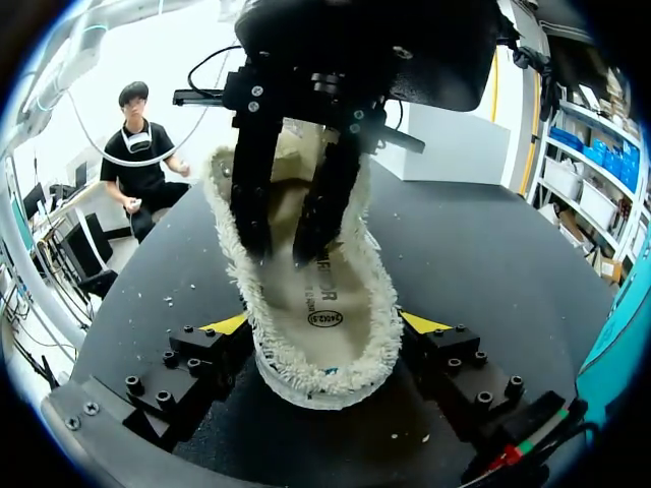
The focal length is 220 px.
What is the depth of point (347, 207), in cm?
11.0
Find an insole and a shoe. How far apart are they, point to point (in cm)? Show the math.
Insole: pixel (317, 300), depth ≈ 11.7 cm
Shoe: pixel (323, 319), depth ≈ 10.5 cm
Difference in the image plane ≈ 0.8 cm
Depth difference = 11.7 − 10.5 = 1.2 cm
Total distance = √(difference in the image plane² + depth difference²) = √(0.8² + 1.2²) = 1.4 cm
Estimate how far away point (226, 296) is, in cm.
14.4
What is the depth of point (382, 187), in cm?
30.7
